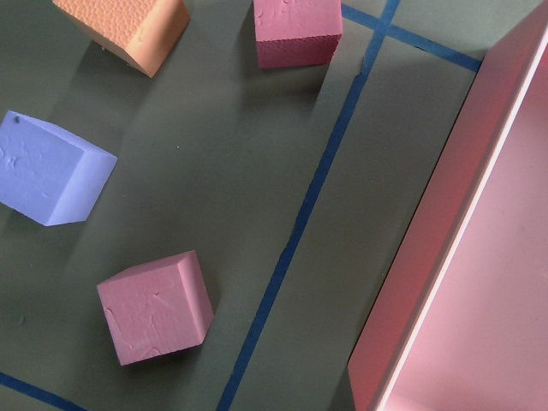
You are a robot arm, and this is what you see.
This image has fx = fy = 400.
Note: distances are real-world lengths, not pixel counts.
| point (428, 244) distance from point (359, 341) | 11.1 cm |
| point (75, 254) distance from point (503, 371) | 37.3 cm |
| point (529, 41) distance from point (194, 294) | 28.1 cm |
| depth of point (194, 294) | 29.3 cm |
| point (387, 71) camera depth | 32.9 cm |
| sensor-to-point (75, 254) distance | 33.3 cm |
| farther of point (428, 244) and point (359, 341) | Point (359, 341) |
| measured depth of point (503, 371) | 33.2 cm |
